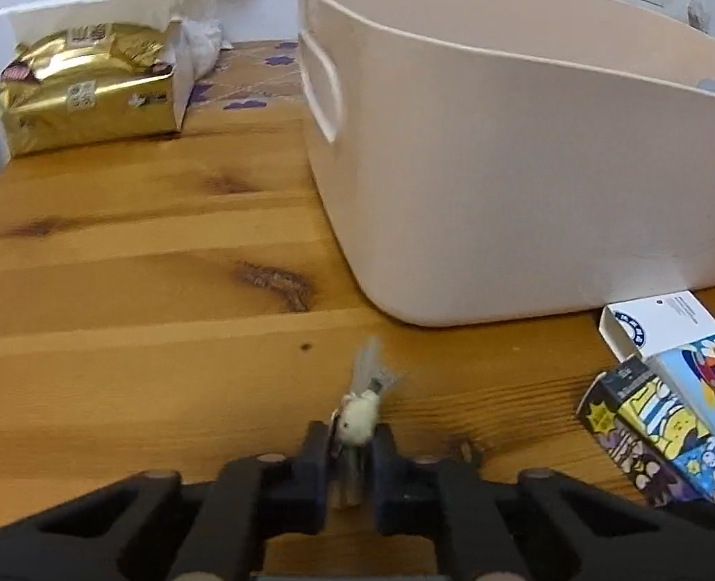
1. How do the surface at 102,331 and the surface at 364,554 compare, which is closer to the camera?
the surface at 364,554
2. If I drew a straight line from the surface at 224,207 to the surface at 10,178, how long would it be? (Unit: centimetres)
around 17.1 cm
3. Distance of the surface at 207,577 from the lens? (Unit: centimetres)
around 5.9 cm
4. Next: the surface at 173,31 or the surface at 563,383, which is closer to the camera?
the surface at 563,383
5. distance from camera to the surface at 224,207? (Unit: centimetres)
around 26.8 cm
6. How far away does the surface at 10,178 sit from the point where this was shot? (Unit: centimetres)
around 29.1 cm
